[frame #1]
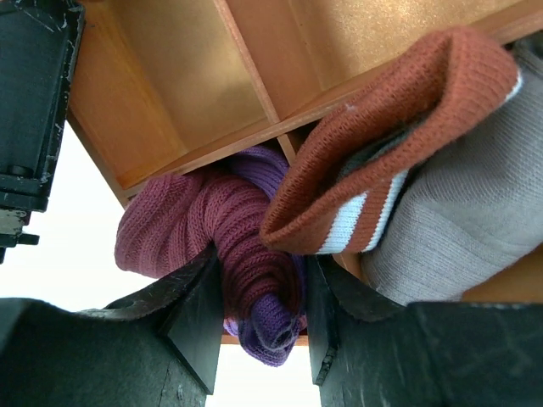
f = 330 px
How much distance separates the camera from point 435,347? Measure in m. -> 0.031 meters.
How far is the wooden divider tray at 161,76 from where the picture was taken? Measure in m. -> 0.149 meters.
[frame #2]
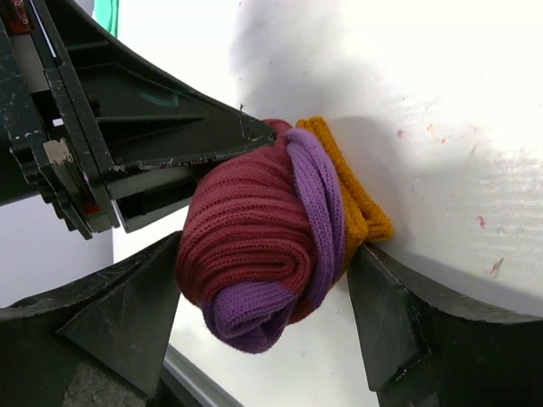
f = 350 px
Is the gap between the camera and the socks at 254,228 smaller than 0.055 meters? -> No.
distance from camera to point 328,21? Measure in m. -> 0.158 meters.
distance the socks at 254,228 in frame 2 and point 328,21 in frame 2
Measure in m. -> 0.105 meters.
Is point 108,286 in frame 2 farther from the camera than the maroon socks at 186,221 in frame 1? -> No.
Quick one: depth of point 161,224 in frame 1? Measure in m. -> 0.128 meters.
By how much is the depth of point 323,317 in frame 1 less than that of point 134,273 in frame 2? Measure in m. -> 0.027 meters.
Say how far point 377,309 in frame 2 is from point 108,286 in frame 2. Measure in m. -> 0.074 meters.
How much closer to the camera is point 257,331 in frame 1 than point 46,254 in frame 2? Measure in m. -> 0.435 meters.
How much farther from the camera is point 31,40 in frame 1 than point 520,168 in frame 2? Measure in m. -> 0.024 meters.
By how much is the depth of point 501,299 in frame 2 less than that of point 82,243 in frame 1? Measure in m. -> 0.146 meters.
